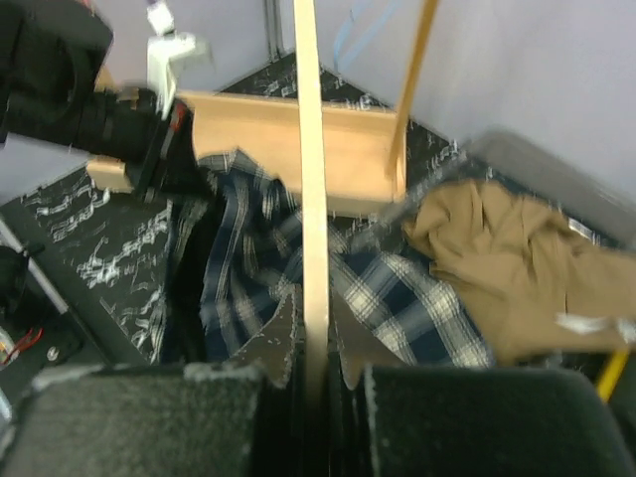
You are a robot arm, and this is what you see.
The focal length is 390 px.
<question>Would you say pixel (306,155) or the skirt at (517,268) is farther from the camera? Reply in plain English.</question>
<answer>The skirt at (517,268) lies farther out.</answer>
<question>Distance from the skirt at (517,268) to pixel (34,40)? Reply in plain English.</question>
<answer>About 60.0 cm apart.</answer>
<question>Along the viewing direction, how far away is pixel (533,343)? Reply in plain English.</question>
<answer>It's roughly 48.7 cm from the lens.</answer>
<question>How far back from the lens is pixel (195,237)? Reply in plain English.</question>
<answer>Pixel (195,237) sits about 45.4 cm away.</answer>
